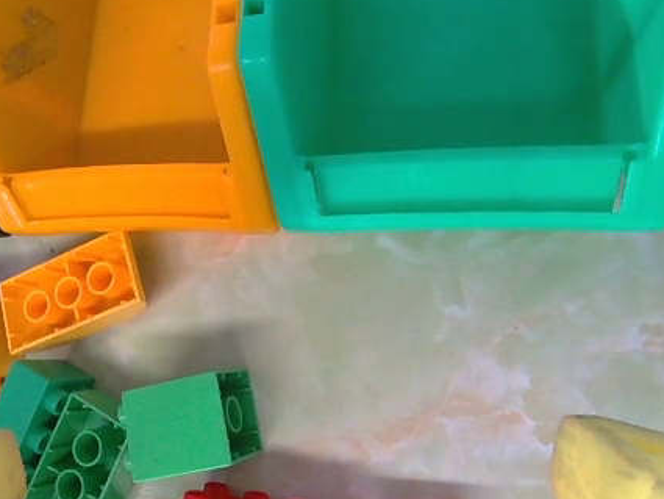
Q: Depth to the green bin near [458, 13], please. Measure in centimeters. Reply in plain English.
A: That's 23.9 cm.
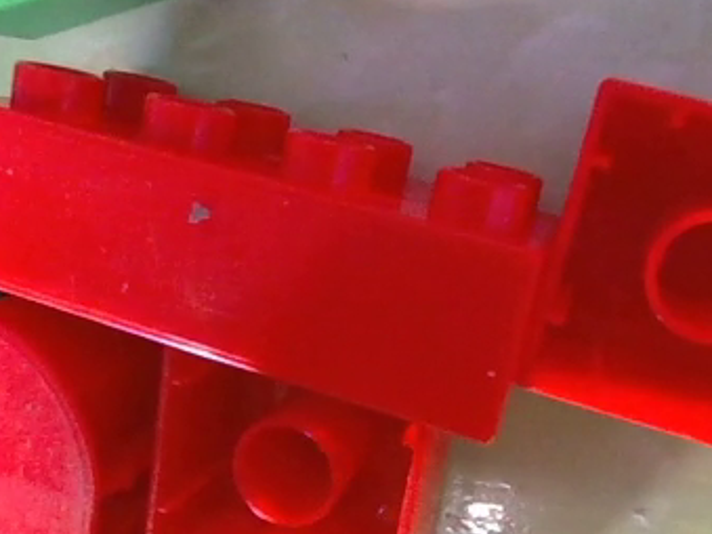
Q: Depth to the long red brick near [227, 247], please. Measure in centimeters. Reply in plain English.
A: That's 8.1 cm.
